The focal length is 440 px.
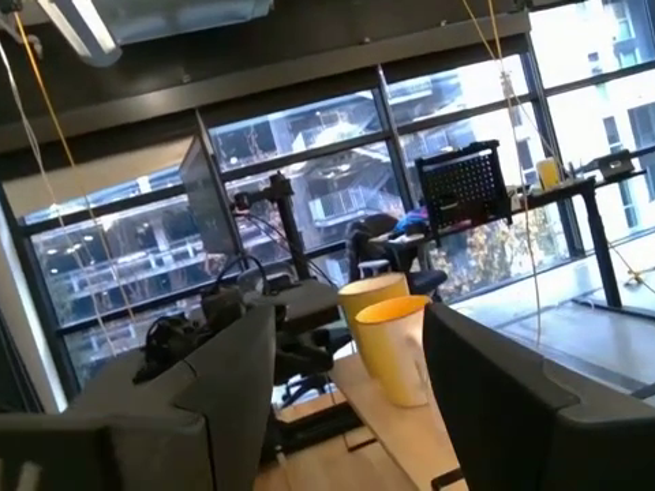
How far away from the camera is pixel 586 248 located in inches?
174.87

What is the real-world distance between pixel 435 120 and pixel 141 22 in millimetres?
2623

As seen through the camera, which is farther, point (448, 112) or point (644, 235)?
point (644, 235)

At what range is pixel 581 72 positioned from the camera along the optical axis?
178.40 inches

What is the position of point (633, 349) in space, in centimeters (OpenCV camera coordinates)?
(177.0, 60.5, 259.7)

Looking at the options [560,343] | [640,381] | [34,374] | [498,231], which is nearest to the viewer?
[640,381]

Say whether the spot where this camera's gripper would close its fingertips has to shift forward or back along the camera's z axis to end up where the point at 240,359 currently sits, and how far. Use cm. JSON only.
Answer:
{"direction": "back", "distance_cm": 3.5}

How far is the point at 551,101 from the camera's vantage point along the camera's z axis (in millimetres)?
4472

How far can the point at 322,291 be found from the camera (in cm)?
135.5

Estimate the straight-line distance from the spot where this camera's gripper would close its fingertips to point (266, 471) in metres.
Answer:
0.690

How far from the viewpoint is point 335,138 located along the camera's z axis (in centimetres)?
395.1

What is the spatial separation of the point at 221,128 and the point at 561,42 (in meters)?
3.471

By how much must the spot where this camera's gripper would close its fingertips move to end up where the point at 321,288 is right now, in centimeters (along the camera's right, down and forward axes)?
(-2.7, 11.8, 130.0)

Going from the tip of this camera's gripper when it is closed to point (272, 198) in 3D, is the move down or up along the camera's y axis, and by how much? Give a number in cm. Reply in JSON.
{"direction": "up", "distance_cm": 17.8}

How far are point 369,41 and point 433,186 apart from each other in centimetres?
207.2

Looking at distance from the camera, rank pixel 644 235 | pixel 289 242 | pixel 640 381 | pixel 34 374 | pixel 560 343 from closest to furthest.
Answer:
pixel 289 242 < pixel 640 381 < pixel 560 343 < pixel 34 374 < pixel 644 235

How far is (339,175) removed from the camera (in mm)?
3979

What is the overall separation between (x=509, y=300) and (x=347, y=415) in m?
3.574

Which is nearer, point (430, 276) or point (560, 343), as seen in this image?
point (560, 343)

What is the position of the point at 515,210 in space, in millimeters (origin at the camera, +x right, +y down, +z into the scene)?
(1088, -202, 2603)

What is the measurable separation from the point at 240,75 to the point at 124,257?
5.829ft

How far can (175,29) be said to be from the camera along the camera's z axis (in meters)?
3.291

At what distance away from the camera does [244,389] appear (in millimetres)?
74

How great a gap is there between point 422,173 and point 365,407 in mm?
2074

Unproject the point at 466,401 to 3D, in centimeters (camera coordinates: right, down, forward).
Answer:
(2.6, 2.9, 8.3)

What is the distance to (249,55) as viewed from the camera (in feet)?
12.017

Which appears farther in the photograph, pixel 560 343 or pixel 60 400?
pixel 60 400
